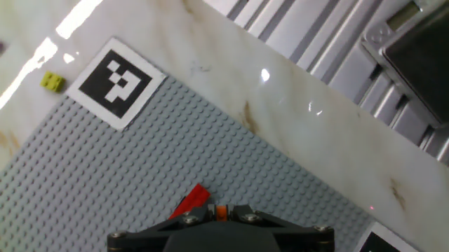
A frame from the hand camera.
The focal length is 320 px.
Input: Is the breadth of the black-and-white corner marker at (113,88) smaller than 40 mm?
[A] Yes [B] No
Output: [B]
Input: In this picture, how far from the camera is the baseplate?
[A] 297 mm [B] 432 mm
Output: [A]
Input: How far is the black-and-white corner marker at (113,88) from me, looking through this camera?
[A] 309 mm [B] 203 mm [C] 88 mm [D] 134 mm
Output: [A]
